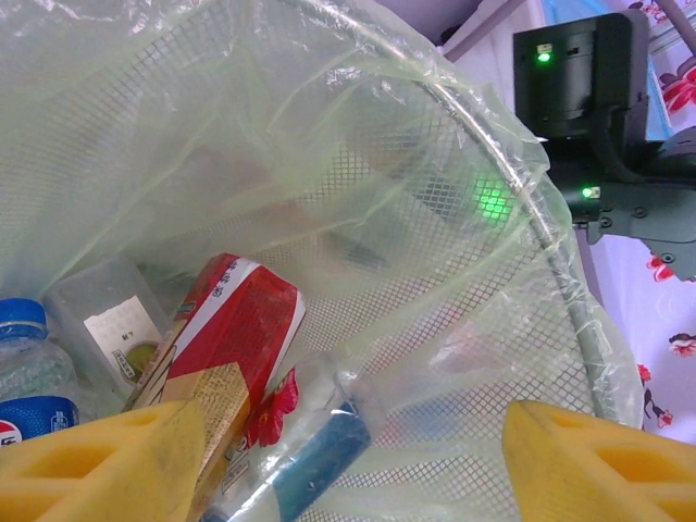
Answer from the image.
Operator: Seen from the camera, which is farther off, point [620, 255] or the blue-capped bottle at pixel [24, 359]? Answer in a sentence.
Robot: Between point [620, 255] and the blue-capped bottle at pixel [24, 359], the one lying at greater depth is point [620, 255].
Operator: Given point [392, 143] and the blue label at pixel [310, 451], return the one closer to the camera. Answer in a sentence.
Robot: Of point [392, 143] and the blue label at pixel [310, 451], the one in front from the camera's view is point [392, 143].
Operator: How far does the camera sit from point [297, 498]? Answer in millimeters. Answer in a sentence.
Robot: Point [297, 498] sits 237 mm from the camera.
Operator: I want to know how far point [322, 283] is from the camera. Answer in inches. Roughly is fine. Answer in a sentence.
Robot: The distance between the lens and point [322, 283] is 10 in.
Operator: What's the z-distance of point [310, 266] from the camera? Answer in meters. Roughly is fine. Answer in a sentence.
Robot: The camera sees point [310, 266] at a depth of 0.25 m.
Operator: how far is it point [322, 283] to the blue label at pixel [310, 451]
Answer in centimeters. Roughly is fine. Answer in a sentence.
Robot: The Euclidean distance from point [322, 283] to the blue label at pixel [310, 451] measures 9 cm.
